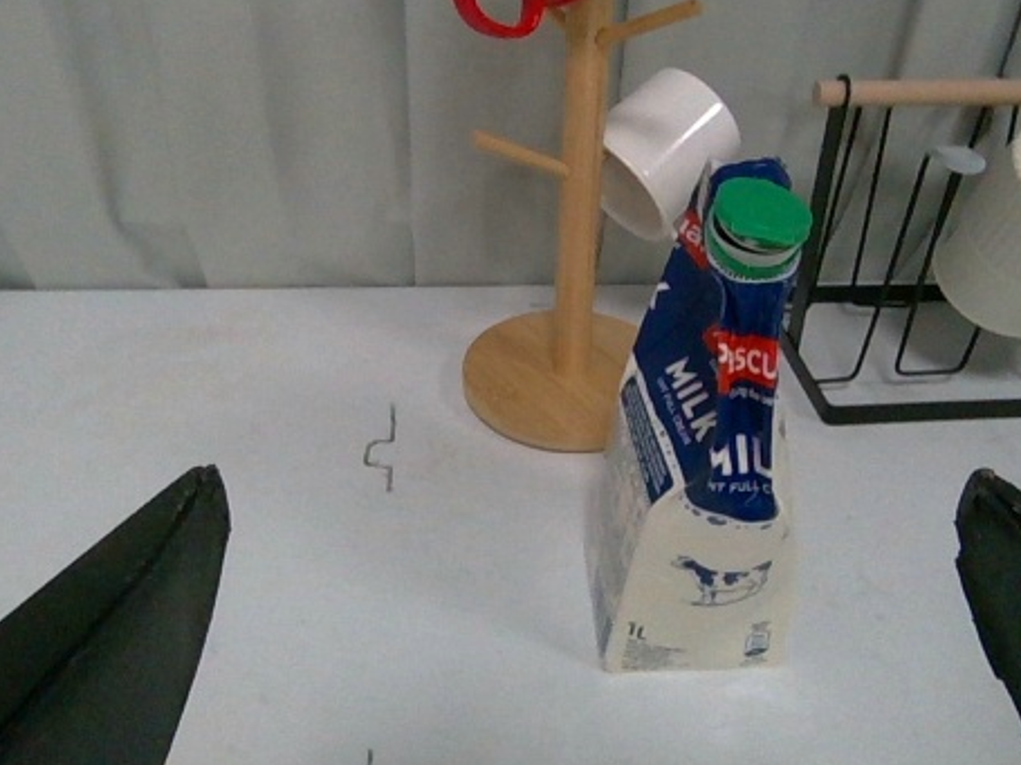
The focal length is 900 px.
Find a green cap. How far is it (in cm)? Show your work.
Pixel: (759, 223)
Edges: (745, 276), (769, 182)
Apparent size = sqrt((769 - 745)^2 + (276 - 182)^2) = 97 px
Physical size ≈ 3.0 cm
Distance from the camera = focal length * physical size / apparent size = 900 * 3.0 / 97 = 27.8 cm
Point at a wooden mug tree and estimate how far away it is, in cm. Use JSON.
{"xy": [546, 369], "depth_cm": 51.5}
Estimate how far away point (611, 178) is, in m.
0.474
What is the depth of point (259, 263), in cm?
59.6
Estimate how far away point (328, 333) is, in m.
0.571
